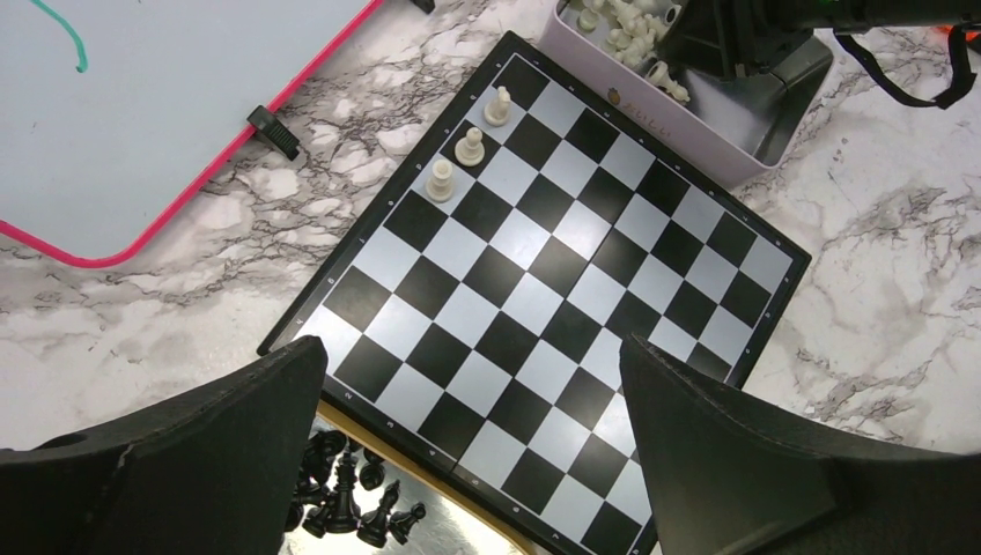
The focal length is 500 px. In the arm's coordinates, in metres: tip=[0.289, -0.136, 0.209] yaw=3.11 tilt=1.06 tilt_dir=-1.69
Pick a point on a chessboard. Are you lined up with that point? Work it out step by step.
Chessboard: pixel (478, 295)
Spot straight below the gripper: (436, 362)
Gap right in the image ≈ 0.027 m
Gap up in the image ≈ 0.044 m
Image right, in the arm's axes = (cos(yaw), sin(yaw)) = (cos(3.11), sin(3.11)) = (-1.000, 0.032)
Image up, in the arm's axes = (-sin(yaw), cos(yaw)) = (-0.032, -1.000)
Move = gap right × image right + gap up × image up = 0.027 × (-1.000, 0.032) + 0.044 × (-0.032, -1.000) = (-0.028, -0.043) m
New position = tip + move = (0.289, -0.136) + (-0.028, -0.043) = (0.261, -0.179) m
Distance to move = √((-0.028)² + (-0.043)²) = 0.051 m
Lined up (within 0.02 m)? 0.051 ≥ 0.02, so no
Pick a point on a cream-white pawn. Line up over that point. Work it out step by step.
Cream-white pawn: pixel (467, 149)
Spot straight below the gripper: (436, 362)
Gap right in the image ≈ 0.017 m
Gap up in the image ≈ 0.139 m
Image right, in the arm's axes = (cos(yaw), sin(yaw)) = (cos(3.11), sin(3.11)) = (-1.000, 0.032)
Image up, in the arm's axes = (-sin(yaw), cos(yaw)) = (-0.032, -1.000)
Move = gap right × image right + gap up × image up = 0.017 × (-1.000, 0.032) + 0.139 × (-0.032, -1.000) = (-0.021, -0.138) m
New position = tip + move = (0.289, -0.136) + (-0.021, -0.138) = (0.268, -0.274) m
Distance to move = √((-0.021)² + (-0.138)²) = 0.140 m
Lined up before the move (within 0.02 m)? 0.140 ≥ 0.02, so no
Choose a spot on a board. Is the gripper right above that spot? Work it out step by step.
Board: pixel (124, 126)
Spot straight below the gripper: (436, 362)
Gap right in the image ≈ -0.174 m
Gap up in the image ≈ 0.124 m
Image right, in the arm's axes = (cos(yaw), sin(yaw)) = (cos(3.11), sin(3.11)) = (-1.000, 0.032)
Image up, in the arm's axes = (-sin(yaw), cos(yaw)) = (-0.032, -1.000)
Move = gap right × image right + gap up × image up = -0.174 × (-1.000, 0.032) + 0.124 × (-0.032, -1.000) = (0.170, -0.130) m
New position = tip + move = (0.289, -0.136) + (0.170, -0.130) = (0.459, -0.266) m
Distance to move = √(0.170² + (-0.130)²) = 0.214 m
Lined up (within 0.02 m)? 0.214 ≥ 0.02, so no
